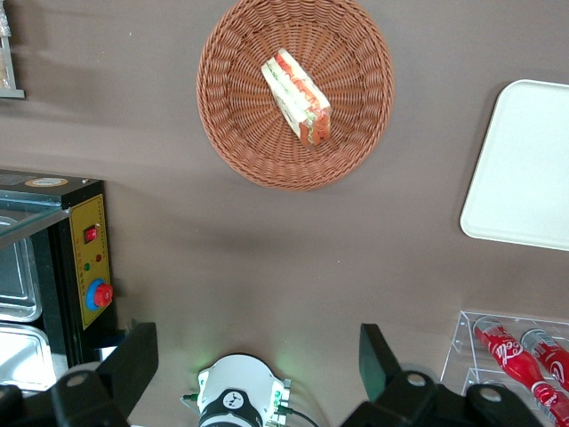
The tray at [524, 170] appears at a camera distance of 57.4 cm.
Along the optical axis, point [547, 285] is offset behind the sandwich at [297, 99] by 18.1 cm.
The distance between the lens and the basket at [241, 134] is 57.4 cm.
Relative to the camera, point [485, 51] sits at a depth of 52.4 cm.
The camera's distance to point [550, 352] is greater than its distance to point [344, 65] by 8.7 cm.
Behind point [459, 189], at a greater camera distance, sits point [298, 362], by 14.2 cm.
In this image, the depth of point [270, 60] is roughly 52.0 cm.
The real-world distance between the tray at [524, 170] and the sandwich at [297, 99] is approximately 40.9 cm.
